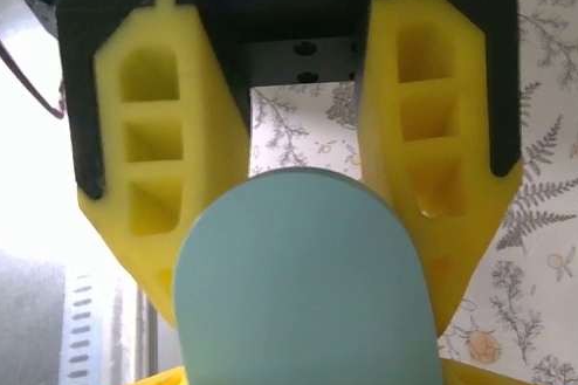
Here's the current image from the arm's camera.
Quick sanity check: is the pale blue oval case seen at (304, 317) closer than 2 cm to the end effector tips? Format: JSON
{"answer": false}
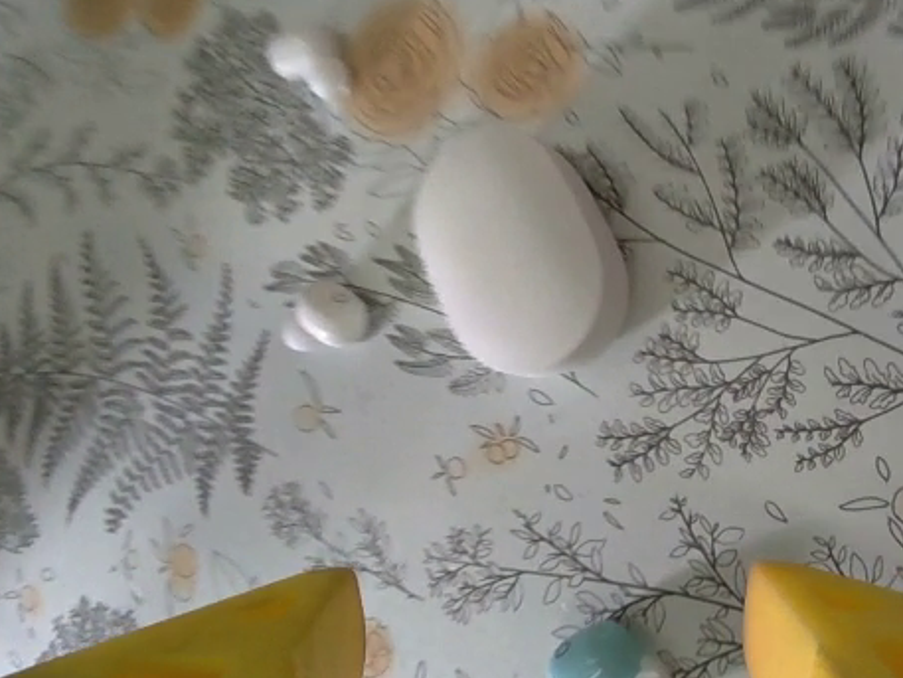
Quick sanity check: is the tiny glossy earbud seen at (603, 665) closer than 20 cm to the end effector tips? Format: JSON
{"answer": true}
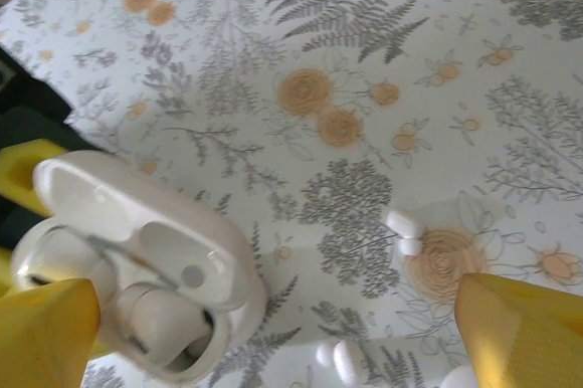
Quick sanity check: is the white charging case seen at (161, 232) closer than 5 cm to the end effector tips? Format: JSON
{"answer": true}
